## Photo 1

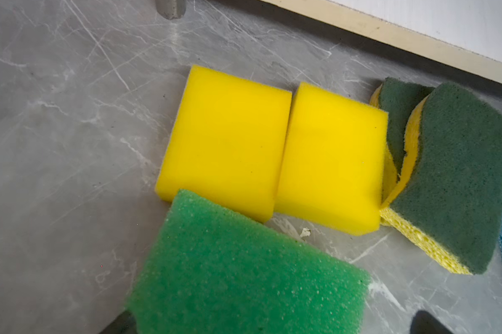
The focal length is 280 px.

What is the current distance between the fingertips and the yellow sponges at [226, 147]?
10.9cm
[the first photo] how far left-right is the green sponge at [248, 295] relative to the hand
1.2cm to the left
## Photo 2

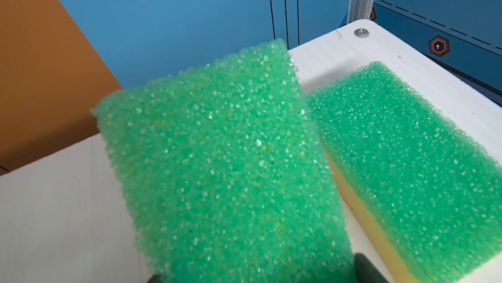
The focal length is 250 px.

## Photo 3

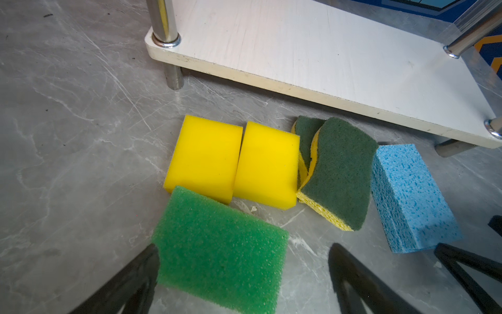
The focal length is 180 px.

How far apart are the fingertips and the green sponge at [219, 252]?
6.3cm
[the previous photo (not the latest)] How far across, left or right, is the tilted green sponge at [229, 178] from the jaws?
1.2cm to the left
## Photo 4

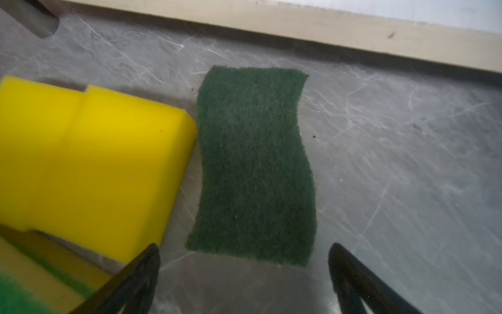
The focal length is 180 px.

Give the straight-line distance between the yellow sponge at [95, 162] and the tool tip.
9.9cm
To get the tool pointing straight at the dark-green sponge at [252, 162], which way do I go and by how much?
0.6cm to the right and 3.5cm up
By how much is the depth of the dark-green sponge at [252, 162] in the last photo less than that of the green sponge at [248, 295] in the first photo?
3.4cm
